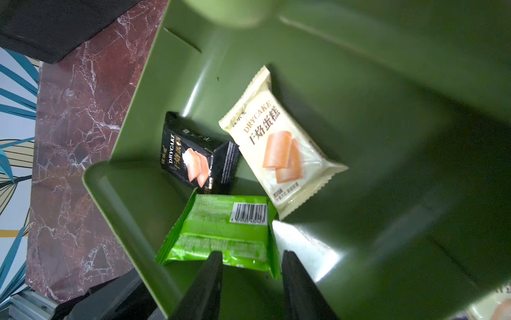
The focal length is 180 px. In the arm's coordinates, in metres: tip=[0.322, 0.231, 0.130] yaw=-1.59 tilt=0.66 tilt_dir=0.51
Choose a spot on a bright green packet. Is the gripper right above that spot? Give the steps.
Bright green packet: at (221, 230)
Spot straight below the gripper: (258, 252)
Gap right in the picture: about -0.027 m
Gap up in the picture: about 0.008 m
Picture right, in the arm's axes = (cos(yaw), sin(yaw)) = (cos(-1.59), sin(-1.59)) = (-0.019, -1.000)
Picture up, in the arm's axes = (-sin(yaw), cos(yaw)) = (1.000, -0.019)
Move = gap right * picture right + gap up * picture up = -0.027 * (-0.019, -1.000) + 0.008 * (1.000, -0.019) = (0.009, 0.027) m
Goal = tip + move = (0.322, 0.231) + (0.009, 0.027) = (0.331, 0.258) m
Length of the move = sqrt(0.009^2 + 0.027^2) = 0.028 m
Lined up (within 0.02 m)? 0.028 >= 0.02, so no
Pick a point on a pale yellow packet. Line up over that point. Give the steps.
Pale yellow packet: at (278, 150)
Spot straight below the gripper: (258, 252)
Gap right in the picture: about 0.009 m
Gap up in the picture: about 0.058 m
Picture right, in the arm's axes = (cos(yaw), sin(yaw)) = (cos(-1.59), sin(-1.59)) = (-0.019, -1.000)
Picture up, in the arm's axes = (-sin(yaw), cos(yaw)) = (1.000, -0.019)
Move = gap right * picture right + gap up * picture up = 0.009 * (-0.019, -1.000) + 0.058 * (1.000, -0.019) = (0.058, -0.010) m
Goal = tip + move = (0.322, 0.231) + (0.058, -0.010) = (0.380, 0.221) m
Length of the move = sqrt(0.058^2 + (-0.010)^2) = 0.059 m
Lined up to begin with (within 0.02 m)? 0.059 >= 0.02, so no
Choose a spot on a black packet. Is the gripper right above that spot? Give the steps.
Black packet: at (193, 155)
Spot straight below the gripper: (258, 252)
Gap right in the picture: about -0.061 m
Gap up in the picture: about 0.057 m
Picture right, in the arm's axes = (cos(yaw), sin(yaw)) = (cos(-1.59), sin(-1.59)) = (-0.019, -1.000)
Picture up, in the arm's axes = (-sin(yaw), cos(yaw)) = (1.000, -0.019)
Move = gap right * picture right + gap up * picture up = -0.061 * (-0.019, -1.000) + 0.057 * (1.000, -0.019) = (0.058, 0.060) m
Goal = tip + move = (0.322, 0.231) + (0.058, 0.060) = (0.380, 0.291) m
Length of the move = sqrt(0.058^2 + 0.060^2) = 0.083 m
Lined up (within 0.02 m)? 0.083 >= 0.02, so no
